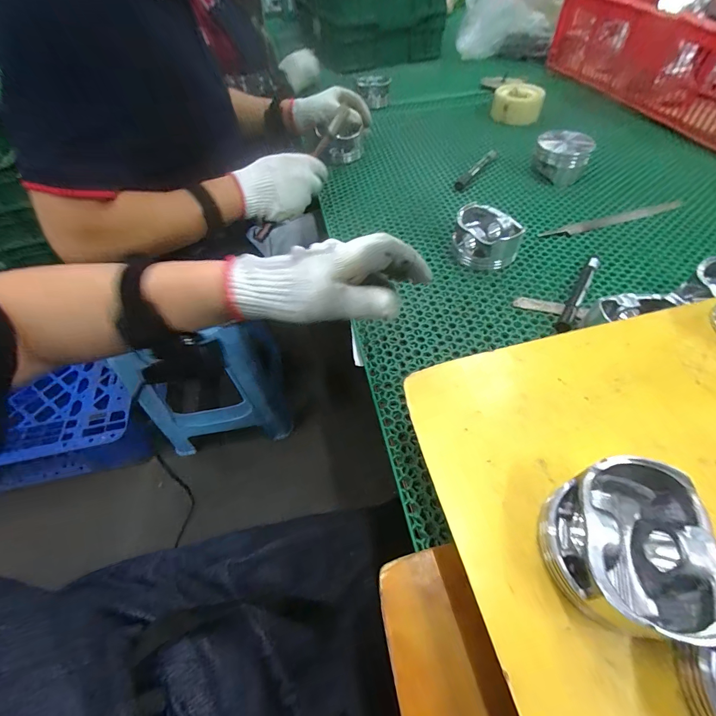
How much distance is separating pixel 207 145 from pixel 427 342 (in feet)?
2.359

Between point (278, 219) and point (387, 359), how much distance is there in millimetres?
290

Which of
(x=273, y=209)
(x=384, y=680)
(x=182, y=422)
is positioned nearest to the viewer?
(x=384, y=680)

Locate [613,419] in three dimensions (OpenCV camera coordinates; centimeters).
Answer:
(19.8, 4.8, 26.8)

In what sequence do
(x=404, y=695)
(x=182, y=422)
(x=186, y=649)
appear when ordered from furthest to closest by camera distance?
1. (x=182, y=422)
2. (x=186, y=649)
3. (x=404, y=695)

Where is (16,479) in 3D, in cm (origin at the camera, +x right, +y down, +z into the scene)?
(-90.7, 32.4, 93.5)

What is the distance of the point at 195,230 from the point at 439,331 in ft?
1.106

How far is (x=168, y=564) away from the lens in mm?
397

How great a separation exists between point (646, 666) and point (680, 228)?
22.23 inches

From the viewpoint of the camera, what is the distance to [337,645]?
410 mm

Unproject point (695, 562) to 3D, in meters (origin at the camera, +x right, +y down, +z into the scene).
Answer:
(0.178, 0.108, 0.180)

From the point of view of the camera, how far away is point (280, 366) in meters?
1.102

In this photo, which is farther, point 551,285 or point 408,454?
point 551,285

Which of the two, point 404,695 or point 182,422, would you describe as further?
point 182,422

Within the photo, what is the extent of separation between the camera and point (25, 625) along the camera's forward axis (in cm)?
17.6

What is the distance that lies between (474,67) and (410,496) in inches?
46.69

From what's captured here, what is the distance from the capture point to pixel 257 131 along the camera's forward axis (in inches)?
29.33

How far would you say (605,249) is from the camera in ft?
1.576

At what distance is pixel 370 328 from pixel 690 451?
302 mm

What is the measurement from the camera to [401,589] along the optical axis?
25.6cm

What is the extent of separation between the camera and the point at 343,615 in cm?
42.5

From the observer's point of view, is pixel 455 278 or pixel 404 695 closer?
pixel 404 695

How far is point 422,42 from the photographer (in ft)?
3.406
